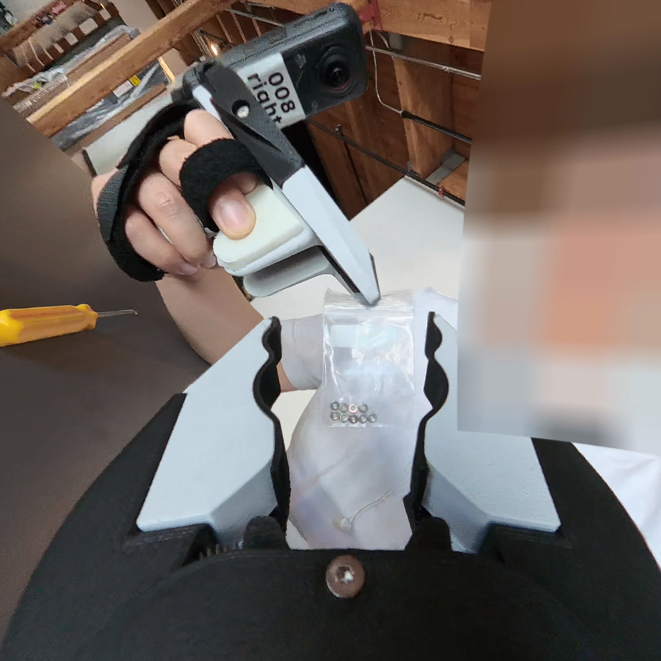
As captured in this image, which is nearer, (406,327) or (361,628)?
(361,628)

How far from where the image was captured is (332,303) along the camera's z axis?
0.479 ft

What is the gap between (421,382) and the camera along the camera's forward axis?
320 mm

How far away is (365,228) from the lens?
3279 mm

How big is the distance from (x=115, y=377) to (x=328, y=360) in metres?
0.15

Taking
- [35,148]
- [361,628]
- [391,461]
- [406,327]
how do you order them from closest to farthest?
[361,628], [406,327], [391,461], [35,148]

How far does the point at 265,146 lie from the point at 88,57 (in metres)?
6.37

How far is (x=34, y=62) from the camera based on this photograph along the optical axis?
5482mm

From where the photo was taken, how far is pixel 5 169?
317 millimetres

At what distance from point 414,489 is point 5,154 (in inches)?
18.20

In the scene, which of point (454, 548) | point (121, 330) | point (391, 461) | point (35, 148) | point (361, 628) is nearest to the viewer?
point (361, 628)

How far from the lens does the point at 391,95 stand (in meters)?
3.44

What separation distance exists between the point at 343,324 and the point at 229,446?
0.257 feet

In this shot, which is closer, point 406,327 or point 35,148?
point 406,327

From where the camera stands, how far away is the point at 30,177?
0.35 meters

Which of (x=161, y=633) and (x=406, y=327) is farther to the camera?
(x=406, y=327)

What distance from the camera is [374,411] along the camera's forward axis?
13.8 centimetres

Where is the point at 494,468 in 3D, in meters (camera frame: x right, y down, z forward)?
(0.035, 0.030, 0.066)

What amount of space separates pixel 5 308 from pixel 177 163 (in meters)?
0.12

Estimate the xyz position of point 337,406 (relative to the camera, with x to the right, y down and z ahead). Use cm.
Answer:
(0.4, 3.3, 14.1)

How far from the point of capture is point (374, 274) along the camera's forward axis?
0.482 ft

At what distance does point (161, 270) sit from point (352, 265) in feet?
0.38

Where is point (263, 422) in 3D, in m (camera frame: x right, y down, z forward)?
(-0.016, 0.023, 0.082)
